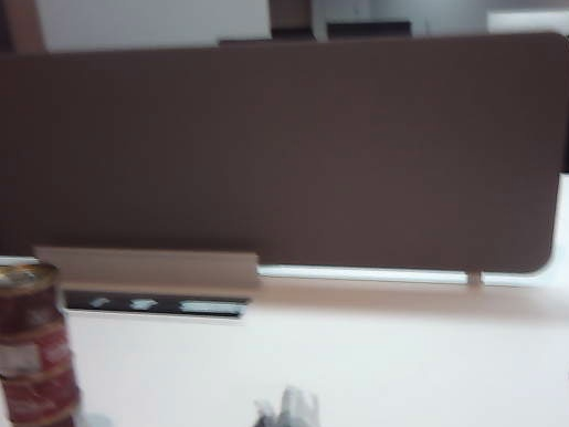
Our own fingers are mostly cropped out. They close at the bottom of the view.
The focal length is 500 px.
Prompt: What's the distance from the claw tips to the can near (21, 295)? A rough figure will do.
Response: 34 centimeters

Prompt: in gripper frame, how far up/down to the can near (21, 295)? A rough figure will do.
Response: down 15 centimeters

